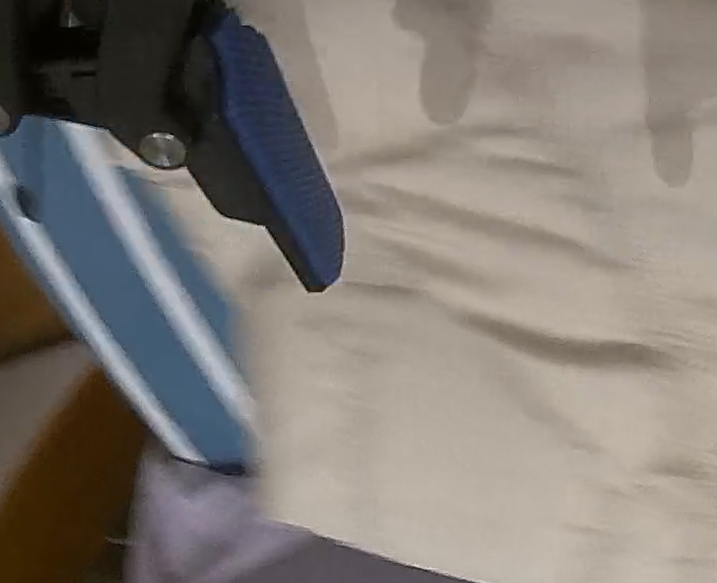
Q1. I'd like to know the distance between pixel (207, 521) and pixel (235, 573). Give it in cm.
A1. 7.5 centimetres

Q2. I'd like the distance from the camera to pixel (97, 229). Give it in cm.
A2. 49.3 centimetres

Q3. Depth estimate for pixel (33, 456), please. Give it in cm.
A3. 145.5 centimetres

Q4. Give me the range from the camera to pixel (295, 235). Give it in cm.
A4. 10.7 centimetres

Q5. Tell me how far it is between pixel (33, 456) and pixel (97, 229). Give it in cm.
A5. 121.3 centimetres

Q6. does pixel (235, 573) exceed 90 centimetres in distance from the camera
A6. No

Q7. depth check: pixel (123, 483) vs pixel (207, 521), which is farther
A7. Pixel (123, 483)

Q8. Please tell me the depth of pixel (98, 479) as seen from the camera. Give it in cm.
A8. 158.5 centimetres

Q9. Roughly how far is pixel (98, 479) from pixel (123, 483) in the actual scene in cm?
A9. 7.8 centimetres

